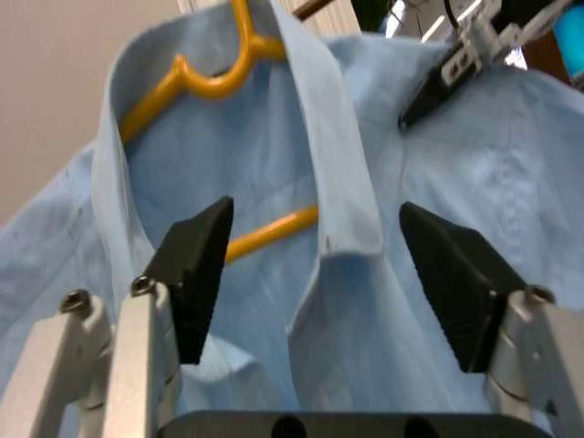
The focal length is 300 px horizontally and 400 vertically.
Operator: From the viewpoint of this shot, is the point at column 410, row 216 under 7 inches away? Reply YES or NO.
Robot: YES.
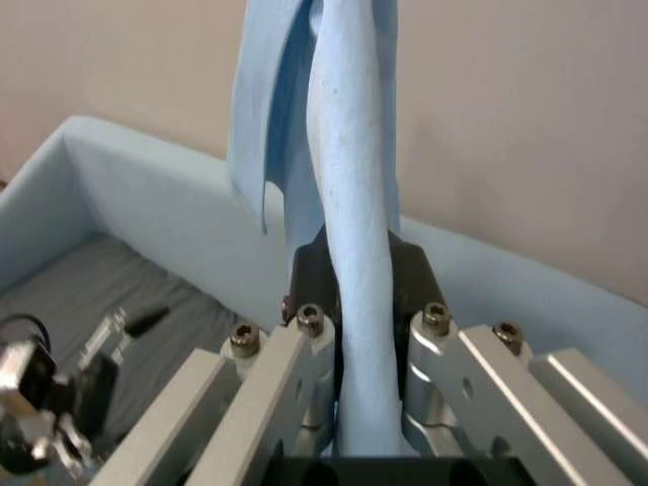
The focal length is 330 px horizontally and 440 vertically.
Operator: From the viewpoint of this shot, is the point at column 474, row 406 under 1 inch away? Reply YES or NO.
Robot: NO.
